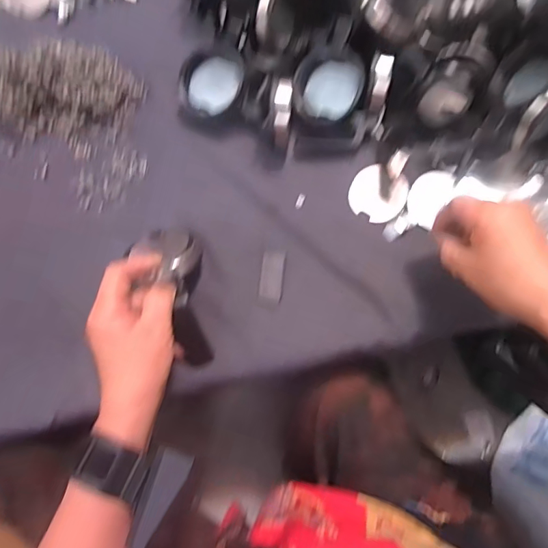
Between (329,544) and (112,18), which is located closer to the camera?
(329,544)

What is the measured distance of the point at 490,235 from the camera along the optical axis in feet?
1.076

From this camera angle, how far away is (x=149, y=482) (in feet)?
1.068

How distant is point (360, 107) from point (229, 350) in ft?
0.900

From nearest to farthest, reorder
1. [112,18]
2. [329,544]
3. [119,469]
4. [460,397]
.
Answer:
[119,469]
[329,544]
[112,18]
[460,397]

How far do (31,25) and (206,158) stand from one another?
308mm

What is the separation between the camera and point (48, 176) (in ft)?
1.607

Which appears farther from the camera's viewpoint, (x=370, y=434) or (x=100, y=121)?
(x=100, y=121)

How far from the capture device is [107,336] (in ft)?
1.158

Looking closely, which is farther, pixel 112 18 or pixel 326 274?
pixel 112 18

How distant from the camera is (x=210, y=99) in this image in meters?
0.490

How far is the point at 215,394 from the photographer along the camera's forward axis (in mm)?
872

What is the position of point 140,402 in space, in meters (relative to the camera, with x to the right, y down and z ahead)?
(-0.099, 0.095, 0.343)

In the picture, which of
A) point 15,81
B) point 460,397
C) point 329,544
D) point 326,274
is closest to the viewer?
point 329,544

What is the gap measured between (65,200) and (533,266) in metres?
0.429

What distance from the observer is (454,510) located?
0.437 m

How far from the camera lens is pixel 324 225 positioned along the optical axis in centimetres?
46.1

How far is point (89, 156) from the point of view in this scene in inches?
19.69

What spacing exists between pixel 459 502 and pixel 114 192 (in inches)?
18.21

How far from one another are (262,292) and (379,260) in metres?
0.115

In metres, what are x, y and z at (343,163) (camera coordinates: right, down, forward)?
(0.073, -0.116, 0.488)

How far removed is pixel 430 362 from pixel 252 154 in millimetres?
572

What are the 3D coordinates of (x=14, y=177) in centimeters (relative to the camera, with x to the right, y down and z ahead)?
(-27.4, -10.1, 49.0)
